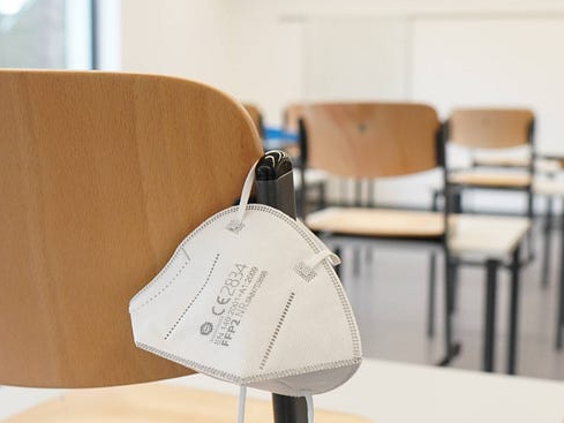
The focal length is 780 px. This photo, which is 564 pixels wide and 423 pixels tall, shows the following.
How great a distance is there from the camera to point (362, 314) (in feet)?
12.0

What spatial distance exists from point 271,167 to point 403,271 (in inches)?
171

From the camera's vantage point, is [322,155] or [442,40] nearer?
[322,155]

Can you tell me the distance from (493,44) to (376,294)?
13.2 feet

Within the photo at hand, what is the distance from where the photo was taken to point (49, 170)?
0.49 m

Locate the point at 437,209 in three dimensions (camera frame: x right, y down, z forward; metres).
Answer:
(0.86, -0.01, 4.25)

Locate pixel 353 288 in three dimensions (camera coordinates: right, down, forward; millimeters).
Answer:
(392, 421, 4253)

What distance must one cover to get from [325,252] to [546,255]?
166 inches

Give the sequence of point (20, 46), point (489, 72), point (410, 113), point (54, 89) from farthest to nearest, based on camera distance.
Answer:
point (489, 72)
point (20, 46)
point (410, 113)
point (54, 89)

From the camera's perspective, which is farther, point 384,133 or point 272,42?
point 272,42

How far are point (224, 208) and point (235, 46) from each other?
803 centimetres

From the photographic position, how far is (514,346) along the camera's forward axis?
2.38 meters

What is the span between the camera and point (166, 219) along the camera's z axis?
485mm

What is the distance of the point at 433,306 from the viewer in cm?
329

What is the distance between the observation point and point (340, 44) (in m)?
7.82

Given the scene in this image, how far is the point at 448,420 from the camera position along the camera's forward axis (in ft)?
2.74

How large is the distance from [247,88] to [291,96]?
1.71ft

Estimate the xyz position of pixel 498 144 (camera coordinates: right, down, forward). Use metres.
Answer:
(1.06, -0.33, 3.77)

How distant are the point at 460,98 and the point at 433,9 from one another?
89cm

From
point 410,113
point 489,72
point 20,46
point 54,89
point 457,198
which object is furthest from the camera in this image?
point 489,72

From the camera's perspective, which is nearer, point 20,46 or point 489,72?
point 20,46

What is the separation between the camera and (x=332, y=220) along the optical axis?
2.38m

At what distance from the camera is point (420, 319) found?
3577 mm
